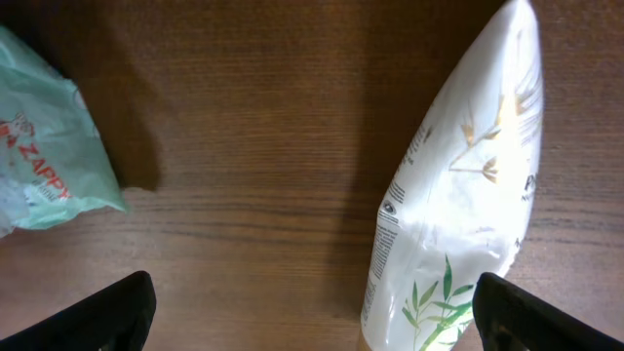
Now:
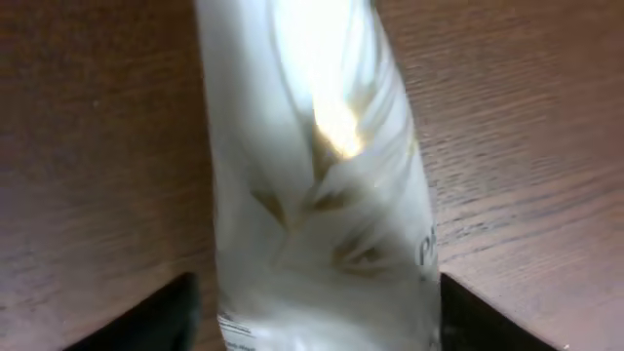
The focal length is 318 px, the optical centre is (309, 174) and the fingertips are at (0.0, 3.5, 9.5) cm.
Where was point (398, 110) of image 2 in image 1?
[537, 105]
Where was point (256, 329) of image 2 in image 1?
[409, 209]
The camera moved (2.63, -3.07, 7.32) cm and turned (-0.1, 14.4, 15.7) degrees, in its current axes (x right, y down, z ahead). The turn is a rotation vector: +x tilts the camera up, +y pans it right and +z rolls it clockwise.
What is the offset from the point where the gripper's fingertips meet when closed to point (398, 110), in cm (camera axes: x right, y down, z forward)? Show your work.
In image 1: (537, 105)
Lens distortion: small, but the point shifts too little to triangulate reliably
Estimated depth ≈ 9.6 cm
Right of the camera = (x - centre x) · depth / focal length = (398 - 309) · 9.6 / 318 = 2.7 cm
Down from the camera = (y - centre y) · depth / focal length = (110 - 174) · 9.6 / 318 = -1.9 cm
Offset = (right, down, depth) - fingertips = (2.7, -1.9, 9.6) - (0.0, 3.5, 9.5) = (2.7, -5.4, 0.1) cm
Is that point where the fingertips would close? no
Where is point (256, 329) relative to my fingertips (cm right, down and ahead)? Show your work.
In image 1: (409, 209)
Lens distortion: small
Corrected for the turn = (409, 209) rotated by (0.1, -14.4, -15.7) degrees = (332, 190)
Disparity in y = 190 - 329 = -139 px
Pixels from centre = 190 - 174 = 16 px
Depth = (focal length · move down - pixels from centre · move ahead) / disparity = (318 · (-3.07) - 16 · 7.32) / (-139) = (-976.26 - 117.12) / (-139) = -1093.38 / (-139) = 7.9 cm
Right of the camera = (x - centre x) · depth / focal length = (256 - 309) · 7.9 / 318 = -1.3 cm
Down from the camera = (y - centre y) · depth / focal length = (329 - 174) · 7.9 / 318 = 3.9 cm
Offset = (right, down, depth) - fingertips = (-1.3, 3.9, 7.9) - (0.0, 3.5, 9.5) = (-1.3, 0.4, -1.6) cm
Is that point where the fingertips would close? yes
